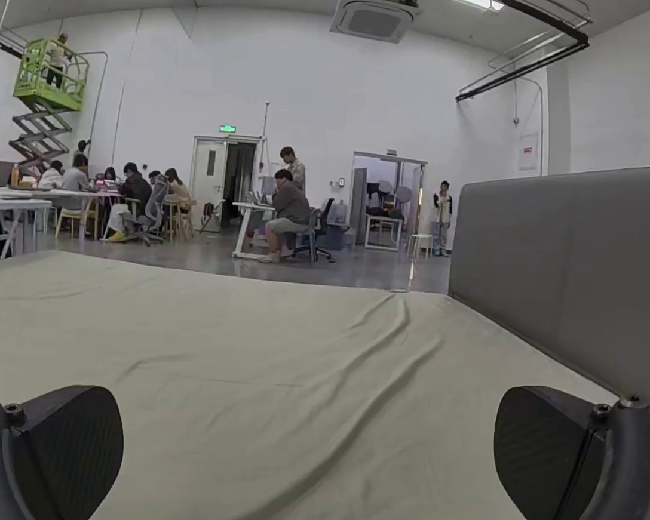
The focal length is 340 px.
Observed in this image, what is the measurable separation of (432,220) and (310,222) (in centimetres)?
396.2

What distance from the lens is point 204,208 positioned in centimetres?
675.8

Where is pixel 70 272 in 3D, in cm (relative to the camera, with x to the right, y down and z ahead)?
(-96.7, 7.1, 106.1)

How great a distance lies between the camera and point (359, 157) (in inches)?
284.59

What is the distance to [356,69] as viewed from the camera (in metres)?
6.750

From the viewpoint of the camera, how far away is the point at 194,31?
6152mm

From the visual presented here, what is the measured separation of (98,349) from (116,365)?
83 mm

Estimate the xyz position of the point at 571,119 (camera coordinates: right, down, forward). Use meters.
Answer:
(5.757, -3.051, 6.052)

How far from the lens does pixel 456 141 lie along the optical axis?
23.807ft

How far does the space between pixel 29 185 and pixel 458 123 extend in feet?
26.447

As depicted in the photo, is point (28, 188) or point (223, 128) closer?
point (28, 188)

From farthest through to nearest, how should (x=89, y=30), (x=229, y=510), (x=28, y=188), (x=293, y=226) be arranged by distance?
(x=89, y=30)
(x=293, y=226)
(x=28, y=188)
(x=229, y=510)

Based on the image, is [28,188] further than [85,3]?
No

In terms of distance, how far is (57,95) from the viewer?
4942 mm

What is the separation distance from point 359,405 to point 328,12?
818.9 cm

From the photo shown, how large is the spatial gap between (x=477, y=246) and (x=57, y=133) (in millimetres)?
8142

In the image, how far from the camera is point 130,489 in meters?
0.299

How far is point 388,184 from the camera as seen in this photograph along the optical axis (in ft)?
24.301

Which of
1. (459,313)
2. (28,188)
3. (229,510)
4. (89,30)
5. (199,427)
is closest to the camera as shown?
(229,510)

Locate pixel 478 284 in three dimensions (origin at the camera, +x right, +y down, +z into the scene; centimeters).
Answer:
(58.7, 10.2, 121.9)

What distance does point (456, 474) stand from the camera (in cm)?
39.7

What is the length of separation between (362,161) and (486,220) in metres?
6.414

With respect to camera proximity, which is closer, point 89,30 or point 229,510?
point 229,510
